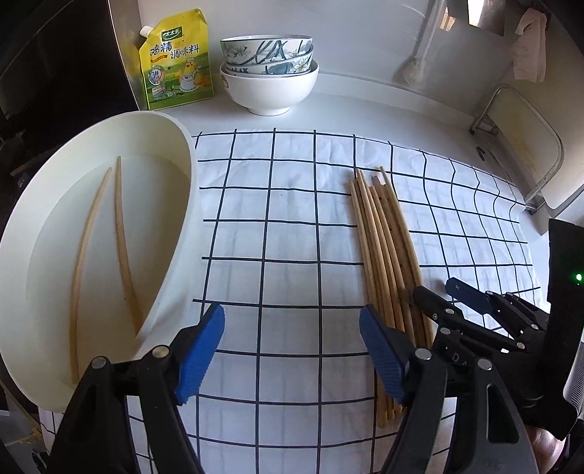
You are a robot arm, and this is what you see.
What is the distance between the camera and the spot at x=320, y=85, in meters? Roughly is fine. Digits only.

0.34

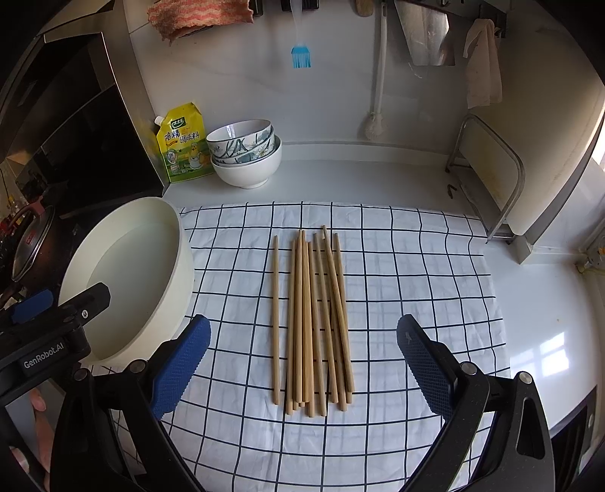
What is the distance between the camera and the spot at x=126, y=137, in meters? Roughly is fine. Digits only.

0.33

